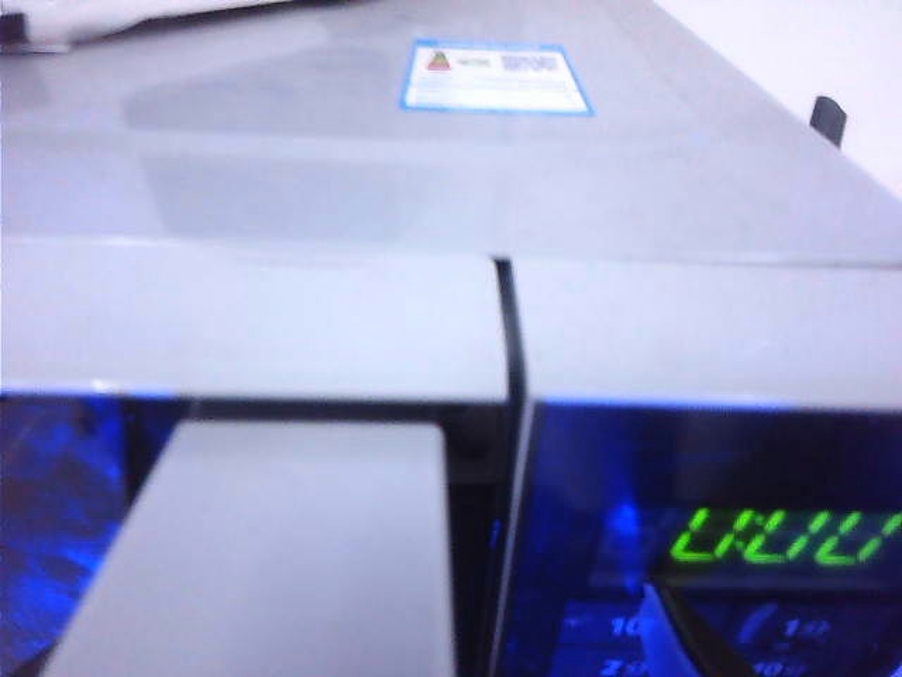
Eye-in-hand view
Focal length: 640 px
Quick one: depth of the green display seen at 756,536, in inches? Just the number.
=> 3.7
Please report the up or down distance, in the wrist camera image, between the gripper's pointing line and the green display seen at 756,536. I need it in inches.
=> up: 0.3
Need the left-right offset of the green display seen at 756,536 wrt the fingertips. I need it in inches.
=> right: 2.0
